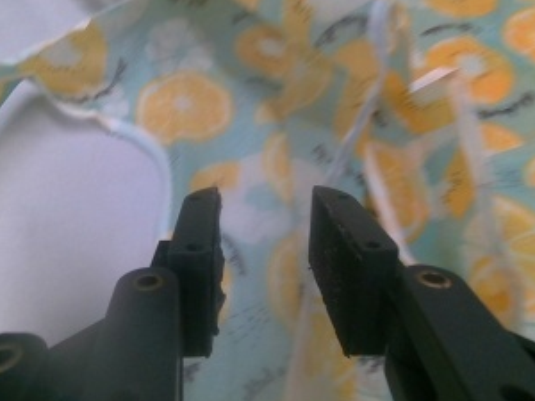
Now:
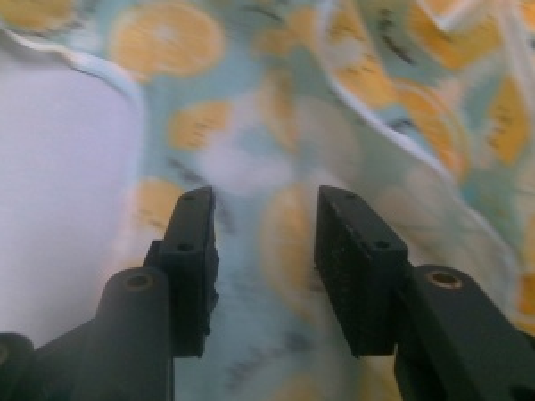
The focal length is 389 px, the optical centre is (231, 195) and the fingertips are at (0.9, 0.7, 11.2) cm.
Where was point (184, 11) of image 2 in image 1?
[198, 83]
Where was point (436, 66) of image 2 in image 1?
[404, 130]
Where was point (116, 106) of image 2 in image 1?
[143, 166]
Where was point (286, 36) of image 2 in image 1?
[284, 104]
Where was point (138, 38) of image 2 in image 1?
[159, 105]
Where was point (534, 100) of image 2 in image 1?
[482, 164]
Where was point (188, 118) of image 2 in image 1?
[204, 177]
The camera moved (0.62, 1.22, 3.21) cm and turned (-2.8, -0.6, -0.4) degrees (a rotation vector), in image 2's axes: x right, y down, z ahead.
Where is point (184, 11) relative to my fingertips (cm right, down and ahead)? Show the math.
Same point in image 1: (198, 83)
Lens distortion: small
With the camera's turn undone = (198, 83) rotated by (2.8, 0.6, 0.4) degrees = (202, 62)
Shift in y = 62 - 11 = 51 px
Pixels from centre = 62 - 195 = -133 px
Depth = (focal length · move down - pixels from centre · move ahead) / shift = (389 · 1.22 - (-133) · 3.21) / 51 = (474.58 - (-426.93)) / 51 = 901.51 / 51 = 17.7 cm
Right of the camera = (x - centre x) · depth / focal length = (184 - 231) · 17.7 / 389 = -2.1 cm
Down from the camera = (y - centre y) · depth / focal length = (11 - 195) · 17.7 / 389 = -8.4 cm
Offset = (right, down, depth) - fingertips = (-2.1, -8.4, 17.7) - (0.9, 0.7, 11.2) = (-3.0, -9.1, 6.5) cm
Between the fingers? no
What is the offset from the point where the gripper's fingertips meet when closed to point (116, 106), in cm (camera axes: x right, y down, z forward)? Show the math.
Same point in image 1: (143, 166)
Lens distortion: small
With the camera's turn undone = (143, 166) rotated by (2.8, 0.6, 0.4) degrees = (147, 146)
Shift in y = 146 - 106 = 40 px
Pixels from centre = 146 - 195 = -49 px
Depth = (focal length · move down - pixels from centre · move ahead) / shift = (389 · 1.22 - (-49) · 3.21) / 40 = (474.58 - (-157.29)) / 40 = 631.87 / 40 = 15.8 cm
Right of the camera = (x - centre x) · depth / focal length = (116 - 231) · 15.8 / 389 = -4.7 cm
Down from the camera = (y - centre y) · depth / focal length = (106 - 195) · 15.8 / 389 = -3.6 cm
Offset = (right, down, depth) - fingertips = (-4.7, -3.6, 15.8) - (0.9, 0.7, 11.2) = (-5.6, -4.3, 4.6) cm
Between the fingers? no
